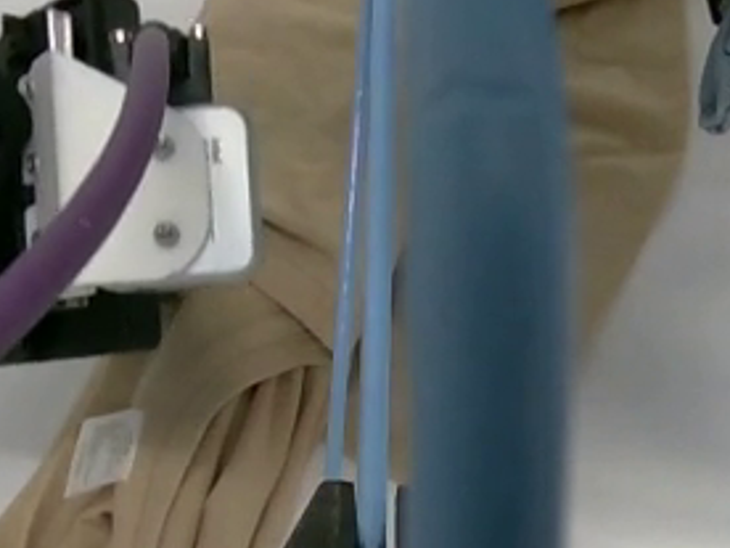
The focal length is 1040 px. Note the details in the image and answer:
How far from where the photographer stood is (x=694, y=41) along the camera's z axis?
45.8 centimetres

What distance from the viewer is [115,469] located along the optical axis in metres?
0.41

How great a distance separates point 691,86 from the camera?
17.72 inches

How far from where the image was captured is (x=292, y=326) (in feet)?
1.33

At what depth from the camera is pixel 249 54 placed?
44.8 centimetres

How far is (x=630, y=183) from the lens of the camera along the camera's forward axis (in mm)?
438

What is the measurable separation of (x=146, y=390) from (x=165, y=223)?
0.18 meters

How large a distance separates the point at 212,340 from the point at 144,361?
0.04m

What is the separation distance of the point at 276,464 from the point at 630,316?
15.4 centimetres

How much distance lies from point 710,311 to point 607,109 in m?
0.10

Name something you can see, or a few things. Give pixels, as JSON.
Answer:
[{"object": "hook", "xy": [458, 104]}]

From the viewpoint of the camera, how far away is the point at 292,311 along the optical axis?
0.40 m

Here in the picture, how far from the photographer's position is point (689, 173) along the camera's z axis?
0.44 meters

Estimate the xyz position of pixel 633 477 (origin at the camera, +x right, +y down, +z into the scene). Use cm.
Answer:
(10.3, 7.8, 39.2)

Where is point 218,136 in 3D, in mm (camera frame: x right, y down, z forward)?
(-33, -31, 239)
